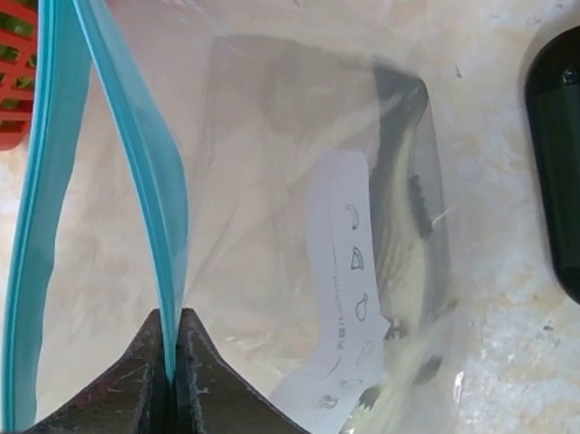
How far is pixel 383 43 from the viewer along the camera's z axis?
1.112 ft

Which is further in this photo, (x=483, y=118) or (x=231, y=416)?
(x=483, y=118)

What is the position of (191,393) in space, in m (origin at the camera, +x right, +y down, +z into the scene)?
(-0.015, 0.027, 0.090)

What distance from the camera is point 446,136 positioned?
33.6cm

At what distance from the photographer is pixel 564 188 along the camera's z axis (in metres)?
0.312

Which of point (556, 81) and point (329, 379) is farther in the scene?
point (329, 379)

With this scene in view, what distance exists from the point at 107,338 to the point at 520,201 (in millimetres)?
250

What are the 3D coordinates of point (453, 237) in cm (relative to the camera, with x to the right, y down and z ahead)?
(8.5, 1.1, 33.6)

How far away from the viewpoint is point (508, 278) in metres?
0.333

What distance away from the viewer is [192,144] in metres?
0.343

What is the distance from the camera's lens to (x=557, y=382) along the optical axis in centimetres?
33.0

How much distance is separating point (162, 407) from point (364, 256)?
0.244 m

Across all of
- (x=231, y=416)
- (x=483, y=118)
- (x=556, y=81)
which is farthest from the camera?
(x=483, y=118)

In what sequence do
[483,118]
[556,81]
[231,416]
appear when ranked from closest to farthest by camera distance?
1. [231,416]
2. [556,81]
3. [483,118]

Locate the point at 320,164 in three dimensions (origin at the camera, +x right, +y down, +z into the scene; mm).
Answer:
(15, -29, 338)

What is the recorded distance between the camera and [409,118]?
337 millimetres

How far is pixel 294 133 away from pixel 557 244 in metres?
0.144

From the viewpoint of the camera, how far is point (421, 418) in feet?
1.110

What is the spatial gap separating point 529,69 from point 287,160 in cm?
12.9

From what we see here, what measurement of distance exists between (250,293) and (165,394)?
242 mm

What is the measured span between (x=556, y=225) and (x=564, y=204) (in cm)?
1.1

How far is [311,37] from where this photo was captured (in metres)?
0.341
